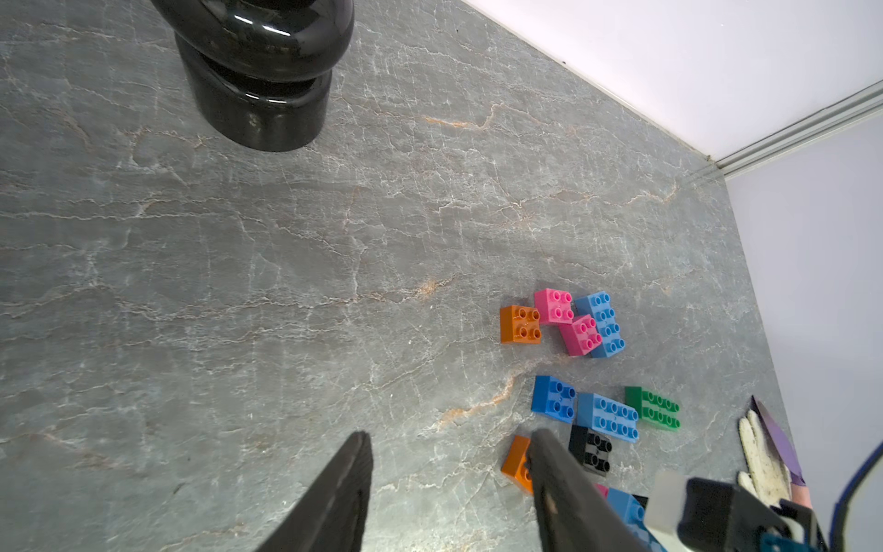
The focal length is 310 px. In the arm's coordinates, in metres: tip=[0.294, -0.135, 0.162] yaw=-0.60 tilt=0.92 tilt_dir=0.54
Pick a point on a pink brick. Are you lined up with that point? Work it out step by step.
Pink brick: pixel (553, 300)
Spot straight below the gripper: (344, 414)
Error right in the picture ≈ 0.189 m
Error up in the picture ≈ 0.094 m
Picture right, in the arm's axes = (cos(yaw), sin(yaw)) = (cos(-0.60), sin(-0.60)) = (0.825, -0.565)
Picture up, in the arm's axes = (-sin(yaw), cos(yaw)) = (0.565, 0.825)
Move = error right · picture right + error up · picture up = 0.189 · (0.825, -0.565) + 0.094 · (0.565, 0.825) = (0.209, -0.029) m
New position = tip + move = (0.294, -0.135) + (0.209, -0.029) = (0.503, -0.164) m
Length of the move = √(0.209² + (-0.029)²) = 0.211 m
Lined up (within 0.02 m)? 0.211 ≥ 0.02, so no
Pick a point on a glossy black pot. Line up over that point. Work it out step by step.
Glossy black pot: pixel (262, 50)
Spot straight below the gripper: (344, 414)
Error right in the picture ≈ -0.079 m
Error up in the picture ≈ 0.175 m
Picture right, in the arm's axes = (cos(yaw), sin(yaw)) = (cos(-0.60), sin(-0.60)) = (0.825, -0.565)
Picture up, in the arm's axes = (-sin(yaw), cos(yaw)) = (0.565, 0.825)
Move = error right · picture right + error up · picture up = -0.079 · (0.825, -0.565) + 0.175 · (0.565, 0.825) = (0.034, 0.189) m
New position = tip + move = (0.294, -0.135) + (0.034, 0.189) = (0.328, 0.054) m
Length of the move = √(0.034² + 0.189²) = 0.192 m
Lined up to begin with (within 0.02 m)? 0.192 ≥ 0.02, so no
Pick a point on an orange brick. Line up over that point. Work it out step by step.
Orange brick: pixel (519, 319)
Spot straight below the gripper: (344, 414)
Error right in the picture ≈ 0.145 m
Error up in the picture ≈ 0.073 m
Picture right, in the arm's axes = (cos(yaw), sin(yaw)) = (cos(-0.60), sin(-0.60)) = (0.825, -0.565)
Picture up, in the arm's axes = (-sin(yaw), cos(yaw)) = (0.565, 0.825)
Move = error right · picture right + error up · picture up = 0.145 · (0.825, -0.565) + 0.073 · (0.565, 0.825) = (0.161, -0.022) m
New position = tip + move = (0.294, -0.135) + (0.161, -0.022) = (0.455, -0.157) m
Length of the move = √(0.161² + (-0.022)²) = 0.162 m
Lined up to begin with (within 0.02 m)? 0.162 ≥ 0.02, so no
